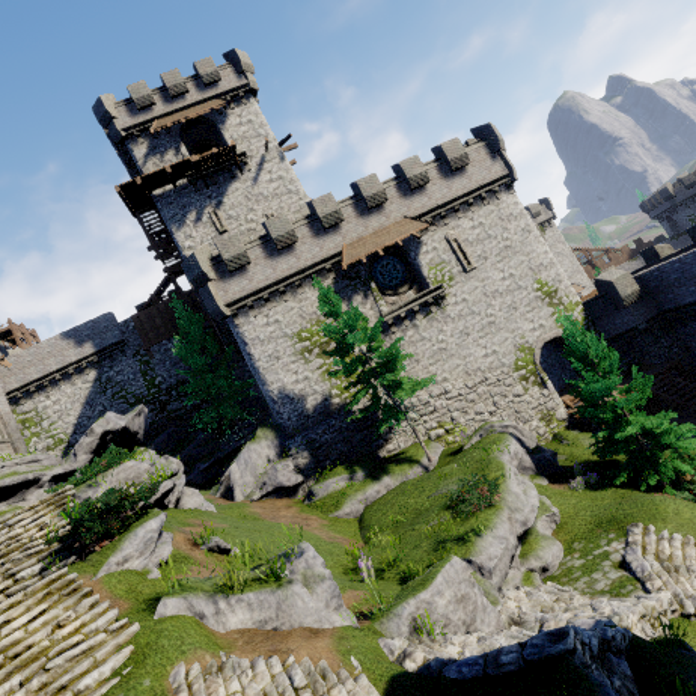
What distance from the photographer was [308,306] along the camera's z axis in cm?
2743

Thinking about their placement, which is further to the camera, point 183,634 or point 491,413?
point 491,413

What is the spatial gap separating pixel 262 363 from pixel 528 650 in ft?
68.3

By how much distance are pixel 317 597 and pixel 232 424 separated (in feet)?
96.0

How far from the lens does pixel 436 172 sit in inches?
1163

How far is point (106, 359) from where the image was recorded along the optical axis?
37.9 metres

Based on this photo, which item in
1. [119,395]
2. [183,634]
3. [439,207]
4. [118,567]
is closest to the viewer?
[183,634]

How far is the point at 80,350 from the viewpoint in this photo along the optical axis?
37.2 meters

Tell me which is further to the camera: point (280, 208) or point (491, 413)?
point (280, 208)

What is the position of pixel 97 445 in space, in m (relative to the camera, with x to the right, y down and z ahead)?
(-13.29, 5.05, 25.41)

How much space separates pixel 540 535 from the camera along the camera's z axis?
17.2 meters

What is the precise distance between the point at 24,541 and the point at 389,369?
1534 cm

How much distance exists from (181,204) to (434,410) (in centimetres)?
2200

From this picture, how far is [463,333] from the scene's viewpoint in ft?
93.7

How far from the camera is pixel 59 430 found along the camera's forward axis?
36.6 meters

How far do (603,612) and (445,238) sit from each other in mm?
21847

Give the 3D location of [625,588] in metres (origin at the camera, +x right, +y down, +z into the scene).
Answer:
(7.59, 6.53, 13.79)

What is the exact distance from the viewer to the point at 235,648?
8.82m

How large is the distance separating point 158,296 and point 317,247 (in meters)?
19.6

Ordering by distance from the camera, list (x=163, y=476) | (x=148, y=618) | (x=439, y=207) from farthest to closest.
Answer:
(x=439, y=207) → (x=163, y=476) → (x=148, y=618)

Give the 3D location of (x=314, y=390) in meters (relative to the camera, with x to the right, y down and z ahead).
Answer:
(-1.92, 2.28, 26.74)

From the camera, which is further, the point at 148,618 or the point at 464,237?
the point at 464,237

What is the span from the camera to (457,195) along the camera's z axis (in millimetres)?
29474
